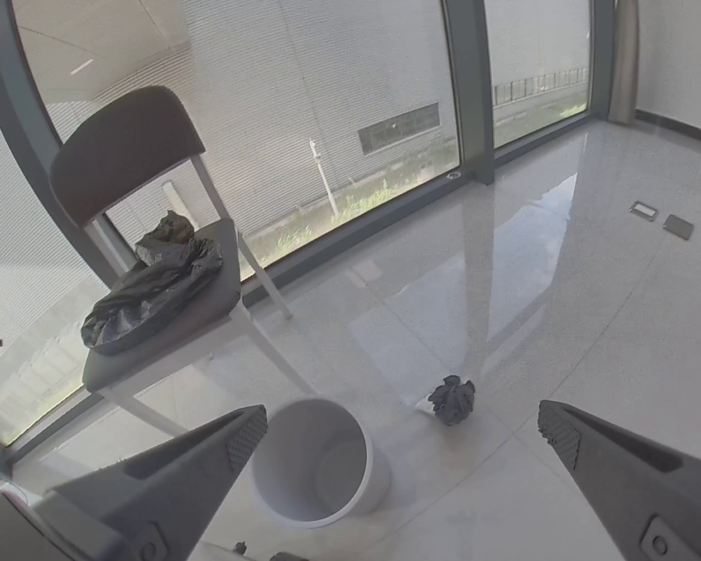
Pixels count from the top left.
Q1. How far into the scene is the surface at <323, 454>, counting from the camera? (Unit: meters) A rough figure will do. Reply in plain English.
A1. The surface at <323, 454> lies at roughly 0.63 m from the camera.

Q2. How far is the surface at <264, 202> from me, looking through this camera? (Unit: meters) A rough figure will do. Reply in plain English.
A2. From where the picture was taken, the surface at <264, 202> is about 1.02 m away.

Q3. I want to know how far the surface at <359, 115> is from the surface at <482, 332>. (Unit: meters) A rough figure will do. Reply in plain English.
A3. From the surface at <359, 115> to the surface at <482, 332> it is 0.89 m.

Q4. Give the depth of the surface at <482, 332> relative to the camera. (Unit: meters) A rough figure will do. Reply in plain English.
A4. The z-distance from the camera to the surface at <482, 332> is 0.74 m.

Q5. Which is the more faraway one, the surface at <400, 484> or the surface at <251, 89>? Reply in plain English.
A5. When the surface at <400, 484> and the surface at <251, 89> are compared by camera distance, the farther is the surface at <251, 89>.

Q6. Looking at this photo, what's the depth of the surface at <359, 115>? (Unit: meters) A rough figure will do. Reply in plain English.
A6. As far as I can tell, the surface at <359, 115> is 1.00 m from the camera.

Q7. Please tell me the depth of the surface at <578, 463> as seen from the camera. (Unit: meters) A rough figure will do. Reply in plain English.
A7. The distance between the lens and the surface at <578, 463> is 0.06 m.

Q8. Next, the distance between the surface at <264, 202> and the surface at <251, 89>. (Unit: meters) A rough figure will do. Reply in plain English.
A8. The actual distance between the surface at <264, 202> and the surface at <251, 89> is close to 0.39 m.

